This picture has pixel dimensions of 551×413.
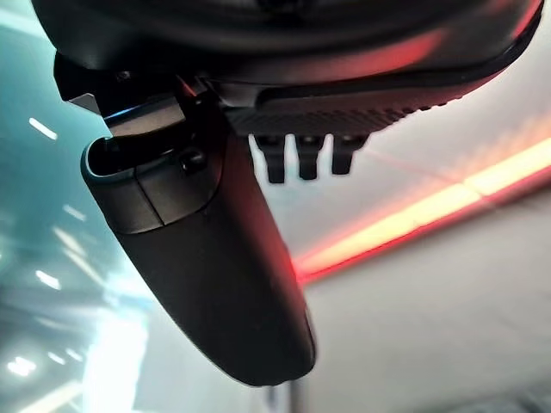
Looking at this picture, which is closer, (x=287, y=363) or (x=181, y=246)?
(x=181, y=246)

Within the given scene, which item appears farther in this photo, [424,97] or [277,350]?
[277,350]

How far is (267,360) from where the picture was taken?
0.310 feet

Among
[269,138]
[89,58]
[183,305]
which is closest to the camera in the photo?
[89,58]

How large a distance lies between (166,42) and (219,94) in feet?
0.05

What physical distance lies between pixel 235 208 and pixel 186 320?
0.04m

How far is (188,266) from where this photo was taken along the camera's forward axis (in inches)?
2.76

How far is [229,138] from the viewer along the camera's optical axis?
0.222 feet

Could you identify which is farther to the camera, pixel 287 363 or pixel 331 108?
pixel 287 363

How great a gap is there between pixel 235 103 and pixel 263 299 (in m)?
0.06

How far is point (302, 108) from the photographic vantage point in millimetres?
67

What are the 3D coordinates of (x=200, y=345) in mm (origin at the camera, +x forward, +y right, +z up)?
(89, -26, -45)

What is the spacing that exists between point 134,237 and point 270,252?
37 millimetres

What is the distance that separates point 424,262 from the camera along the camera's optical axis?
870mm

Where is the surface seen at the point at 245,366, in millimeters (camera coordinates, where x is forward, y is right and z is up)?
(96, -11, -56)

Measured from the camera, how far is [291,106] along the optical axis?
6.6cm

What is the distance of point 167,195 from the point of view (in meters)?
0.06

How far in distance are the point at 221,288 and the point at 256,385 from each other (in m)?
0.06

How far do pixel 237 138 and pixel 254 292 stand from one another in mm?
45

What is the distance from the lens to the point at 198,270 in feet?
0.23

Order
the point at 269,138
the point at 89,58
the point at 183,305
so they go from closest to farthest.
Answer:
1. the point at 89,58
2. the point at 183,305
3. the point at 269,138

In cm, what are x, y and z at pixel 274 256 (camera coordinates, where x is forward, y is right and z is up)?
(8.2, 0.0, -1.3)

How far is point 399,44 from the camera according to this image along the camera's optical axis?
0.163ft
